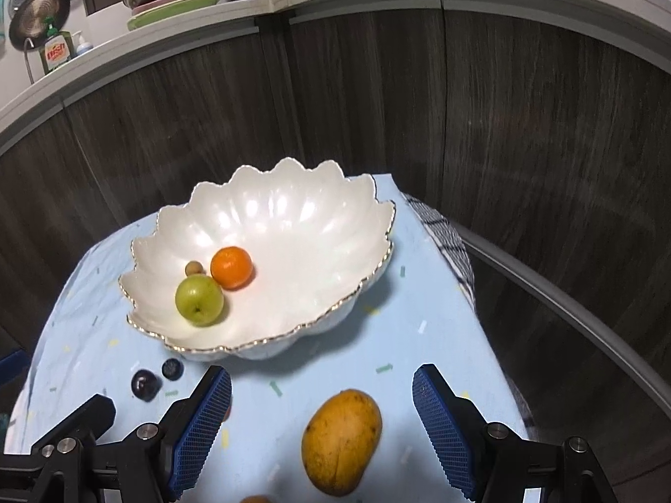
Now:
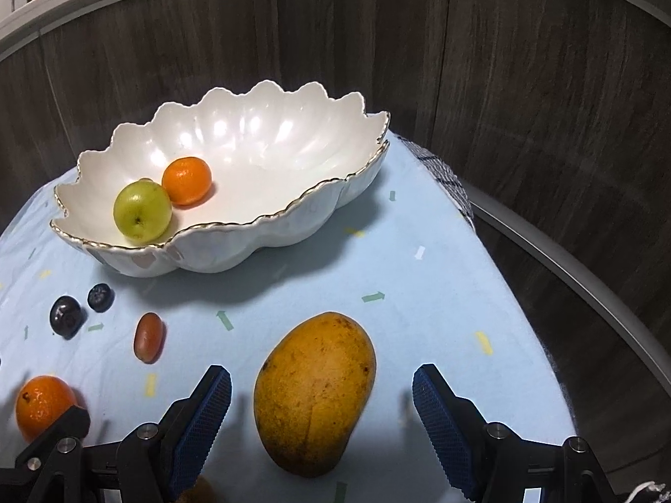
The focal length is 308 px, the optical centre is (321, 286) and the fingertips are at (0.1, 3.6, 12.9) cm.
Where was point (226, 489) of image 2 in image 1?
out of view
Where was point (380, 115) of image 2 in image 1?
[388, 204]
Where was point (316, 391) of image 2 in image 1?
[341, 445]
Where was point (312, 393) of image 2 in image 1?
[338, 446]
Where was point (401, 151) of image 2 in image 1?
[411, 221]
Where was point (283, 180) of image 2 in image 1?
[311, 261]
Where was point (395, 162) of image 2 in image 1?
[405, 234]
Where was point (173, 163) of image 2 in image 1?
[218, 253]
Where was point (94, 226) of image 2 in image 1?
[158, 309]
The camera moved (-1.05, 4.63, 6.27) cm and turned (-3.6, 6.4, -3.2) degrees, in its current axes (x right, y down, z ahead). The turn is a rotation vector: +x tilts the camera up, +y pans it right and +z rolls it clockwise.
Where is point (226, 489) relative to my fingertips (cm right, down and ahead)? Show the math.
Match in image 1: out of view, so can't triangulate
Depth: about 11.5 cm
Right of the camera: about -4.4 cm
Down from the camera: about 9.4 cm
Offset = (right, down, depth) - fingertips = (-4.4, 9.4, 11.5) - (0.1, 3.6, 12.9) = (-4.5, 5.8, -1.4) cm
Between the fingers? no
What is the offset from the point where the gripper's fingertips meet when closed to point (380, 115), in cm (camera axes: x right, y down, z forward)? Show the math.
Match in image 1: (388, 204)
Lens distortion: too large to triangulate
Depth: about 21.7 cm
Right of the camera: about 4.8 cm
Down from the camera: about -13.8 cm
Offset = (right, down, depth) - fingertips = (4.8, -13.8, 21.7) - (0.1, 3.6, 12.9) = (4.7, -17.4, 8.8) cm
Between the fingers? no
